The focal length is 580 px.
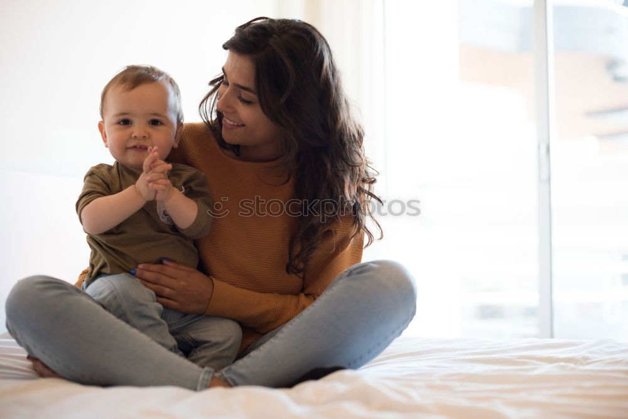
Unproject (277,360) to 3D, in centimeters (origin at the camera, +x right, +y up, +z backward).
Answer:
(-7, -27, -104)

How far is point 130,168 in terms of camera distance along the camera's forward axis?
133cm

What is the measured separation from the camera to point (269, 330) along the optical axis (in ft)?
4.46

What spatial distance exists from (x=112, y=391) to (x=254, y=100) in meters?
0.78

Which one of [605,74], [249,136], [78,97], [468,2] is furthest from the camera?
[468,2]

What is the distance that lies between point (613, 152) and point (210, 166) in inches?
78.6

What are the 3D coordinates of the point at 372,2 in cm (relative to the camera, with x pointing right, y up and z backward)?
(34, 118, -331)

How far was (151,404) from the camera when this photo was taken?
0.82 m

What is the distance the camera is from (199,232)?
1.30 meters

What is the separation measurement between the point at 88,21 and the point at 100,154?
471 mm

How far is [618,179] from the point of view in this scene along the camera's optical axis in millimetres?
2625

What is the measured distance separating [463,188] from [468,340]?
167cm

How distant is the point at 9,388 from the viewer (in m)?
0.91

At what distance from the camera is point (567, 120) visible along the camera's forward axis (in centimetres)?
278

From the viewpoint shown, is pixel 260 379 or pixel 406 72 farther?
pixel 406 72

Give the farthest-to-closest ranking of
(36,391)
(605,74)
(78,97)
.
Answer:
1. (605,74)
2. (78,97)
3. (36,391)

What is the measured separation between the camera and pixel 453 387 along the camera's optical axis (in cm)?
102

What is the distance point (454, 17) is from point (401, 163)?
847 millimetres

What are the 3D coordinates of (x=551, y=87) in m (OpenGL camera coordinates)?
(1.14, 0.59, -2.79)

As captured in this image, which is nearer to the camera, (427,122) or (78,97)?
(78,97)

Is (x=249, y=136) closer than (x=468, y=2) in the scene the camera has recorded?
Yes

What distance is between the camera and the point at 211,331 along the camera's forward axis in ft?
4.09

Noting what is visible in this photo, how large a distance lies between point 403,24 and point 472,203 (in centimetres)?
109
